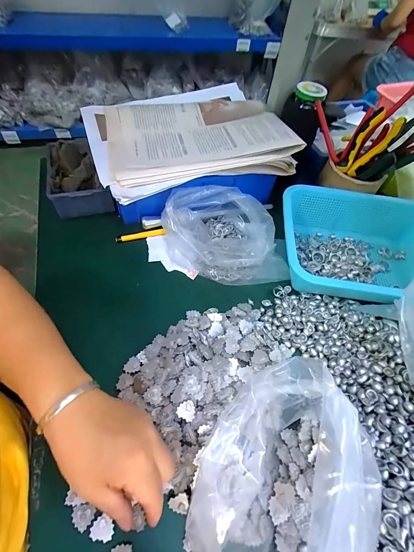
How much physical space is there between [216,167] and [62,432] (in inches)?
13.67

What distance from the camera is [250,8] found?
46.75 inches

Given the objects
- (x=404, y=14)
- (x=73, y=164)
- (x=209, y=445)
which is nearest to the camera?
(x=209, y=445)

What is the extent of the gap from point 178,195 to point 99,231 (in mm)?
149

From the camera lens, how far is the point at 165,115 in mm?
436

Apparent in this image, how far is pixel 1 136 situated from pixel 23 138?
0.516ft

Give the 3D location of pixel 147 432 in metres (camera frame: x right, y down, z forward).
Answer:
(-0.050, 0.132, 0.226)

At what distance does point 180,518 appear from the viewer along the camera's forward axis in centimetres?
25.4

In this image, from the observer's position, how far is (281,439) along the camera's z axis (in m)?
0.289

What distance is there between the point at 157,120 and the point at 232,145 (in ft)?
0.443

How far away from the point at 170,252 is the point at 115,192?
4.49 inches

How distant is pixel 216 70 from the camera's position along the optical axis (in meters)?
1.564

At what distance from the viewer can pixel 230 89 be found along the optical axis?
0.493 meters

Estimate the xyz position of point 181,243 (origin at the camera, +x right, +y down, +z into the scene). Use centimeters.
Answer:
(-3.9, -5.0, 40.9)

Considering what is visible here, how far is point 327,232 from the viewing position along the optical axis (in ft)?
1.545

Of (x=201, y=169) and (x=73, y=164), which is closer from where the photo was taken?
(x=201, y=169)

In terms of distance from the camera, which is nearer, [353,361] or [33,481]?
[33,481]

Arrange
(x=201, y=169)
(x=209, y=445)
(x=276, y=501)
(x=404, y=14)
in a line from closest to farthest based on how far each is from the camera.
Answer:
(x=209, y=445) → (x=276, y=501) → (x=201, y=169) → (x=404, y=14)

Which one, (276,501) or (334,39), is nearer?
(276,501)

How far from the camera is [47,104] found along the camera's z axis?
206.2 cm

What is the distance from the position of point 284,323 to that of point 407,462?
181 millimetres

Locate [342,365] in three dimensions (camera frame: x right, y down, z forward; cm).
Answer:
(17.0, 11.2, 33.6)

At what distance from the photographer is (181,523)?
252 millimetres
